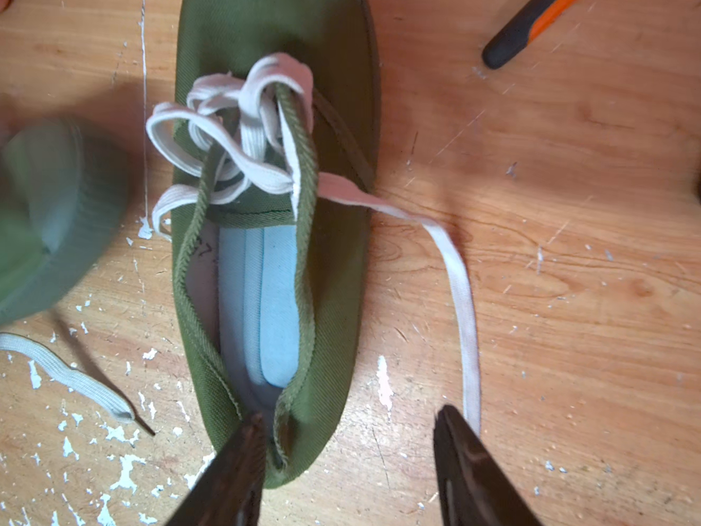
What left-right shift would put the TCP in line with the insole? -> Something like 5.0 cm left.
How far forward along the gripper's pointing direction does the insole sit relative to the gripper's fingertips? -> Roughly 8.4 cm ahead of the tips.
